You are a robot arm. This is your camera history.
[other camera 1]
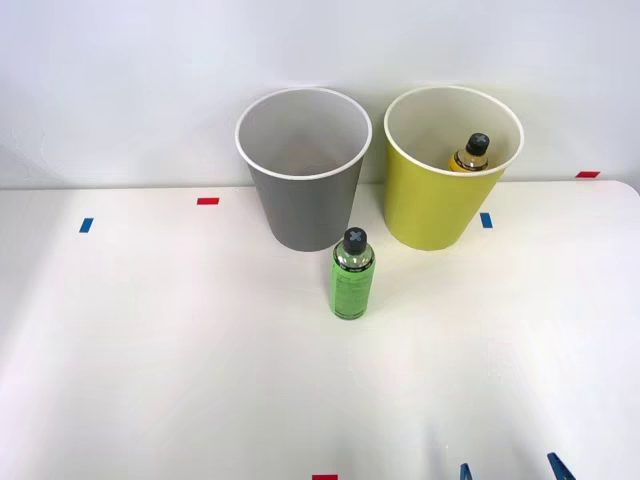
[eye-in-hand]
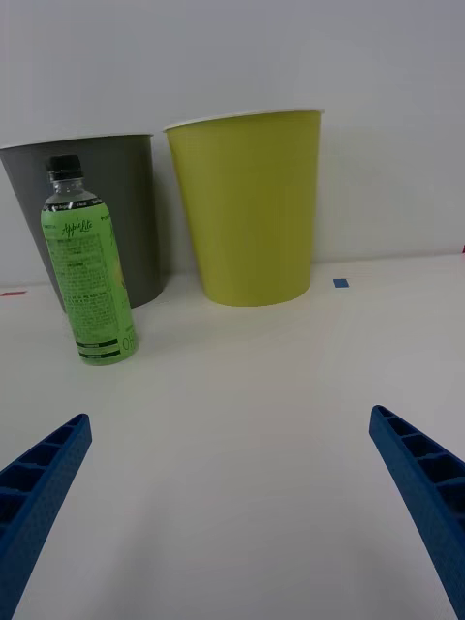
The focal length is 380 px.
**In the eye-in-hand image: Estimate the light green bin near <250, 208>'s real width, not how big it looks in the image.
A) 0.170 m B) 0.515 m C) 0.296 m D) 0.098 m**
A

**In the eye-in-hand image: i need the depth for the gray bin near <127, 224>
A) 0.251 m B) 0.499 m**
B

